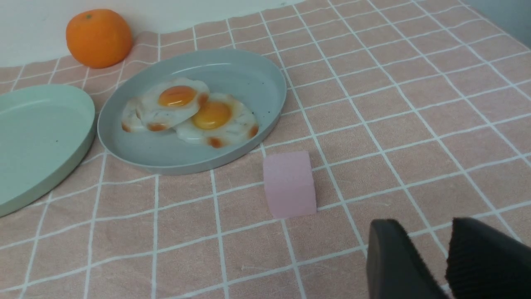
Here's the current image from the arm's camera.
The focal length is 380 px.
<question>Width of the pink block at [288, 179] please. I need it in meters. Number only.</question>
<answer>0.03</answer>
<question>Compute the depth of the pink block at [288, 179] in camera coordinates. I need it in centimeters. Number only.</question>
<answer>27</answer>
